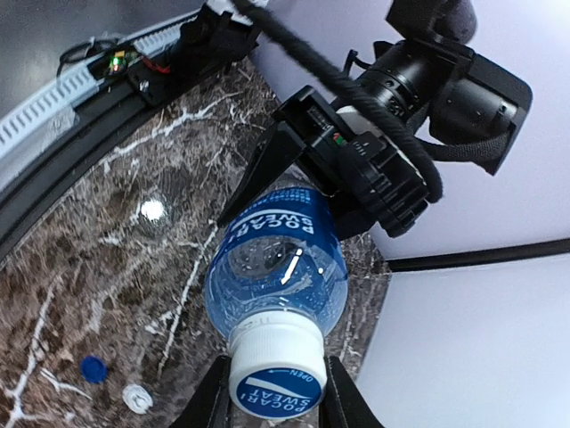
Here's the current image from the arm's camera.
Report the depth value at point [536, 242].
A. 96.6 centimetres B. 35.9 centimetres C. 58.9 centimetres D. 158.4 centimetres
C
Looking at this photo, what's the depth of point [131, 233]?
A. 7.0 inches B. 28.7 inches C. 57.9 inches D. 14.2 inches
D
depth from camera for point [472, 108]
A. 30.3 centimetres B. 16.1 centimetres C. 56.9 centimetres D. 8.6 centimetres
B
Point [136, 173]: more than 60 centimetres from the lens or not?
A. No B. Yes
A
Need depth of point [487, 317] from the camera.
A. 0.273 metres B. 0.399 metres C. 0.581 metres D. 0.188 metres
C
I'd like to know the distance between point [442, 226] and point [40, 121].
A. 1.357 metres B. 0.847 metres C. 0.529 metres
B
